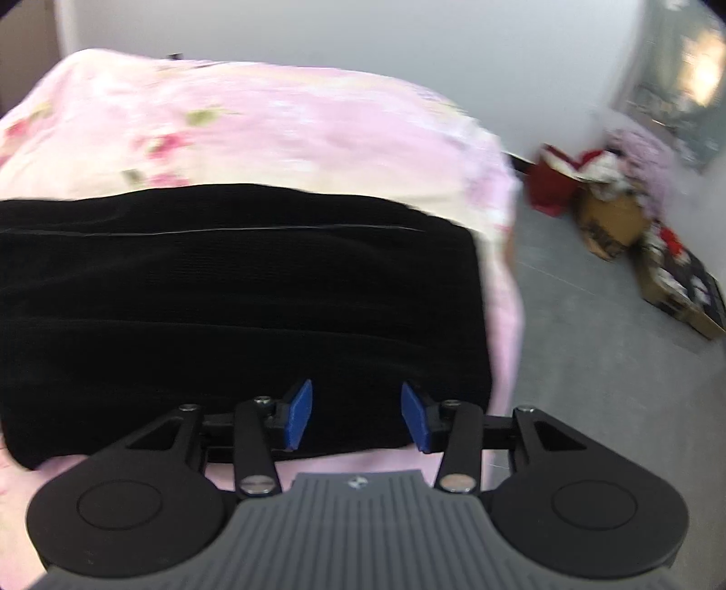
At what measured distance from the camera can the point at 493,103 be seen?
4.426 feet

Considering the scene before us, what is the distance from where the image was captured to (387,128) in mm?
394

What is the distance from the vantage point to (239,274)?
7.48 inches

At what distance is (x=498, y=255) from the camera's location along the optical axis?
0.319 m

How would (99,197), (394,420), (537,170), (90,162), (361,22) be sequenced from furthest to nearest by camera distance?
(537,170) > (361,22) > (90,162) > (99,197) > (394,420)

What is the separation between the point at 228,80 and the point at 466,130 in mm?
451

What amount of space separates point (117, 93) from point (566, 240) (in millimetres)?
1796

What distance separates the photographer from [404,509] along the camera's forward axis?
5.1cm

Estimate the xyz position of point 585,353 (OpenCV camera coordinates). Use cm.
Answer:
(84.3, 16.8, 106.7)

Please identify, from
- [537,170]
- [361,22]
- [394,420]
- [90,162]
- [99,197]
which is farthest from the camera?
[537,170]

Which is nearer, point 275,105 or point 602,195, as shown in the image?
point 275,105

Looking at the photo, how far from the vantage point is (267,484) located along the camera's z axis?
5.7cm

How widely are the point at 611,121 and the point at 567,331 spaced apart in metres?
1.154

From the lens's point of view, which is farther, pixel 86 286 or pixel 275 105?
pixel 275 105

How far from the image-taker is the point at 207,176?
1.078 feet

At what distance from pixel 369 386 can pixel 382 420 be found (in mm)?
20

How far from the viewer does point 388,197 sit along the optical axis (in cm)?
31.7

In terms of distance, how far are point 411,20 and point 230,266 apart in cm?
159.9

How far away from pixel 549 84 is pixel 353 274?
1.706 m

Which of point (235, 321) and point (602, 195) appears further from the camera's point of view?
point (602, 195)

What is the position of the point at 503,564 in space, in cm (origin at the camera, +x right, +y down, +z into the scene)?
(2.1, 3.8, 3.6)

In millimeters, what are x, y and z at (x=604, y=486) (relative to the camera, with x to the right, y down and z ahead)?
(49, 36, 48)

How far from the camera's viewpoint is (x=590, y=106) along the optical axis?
1180 mm
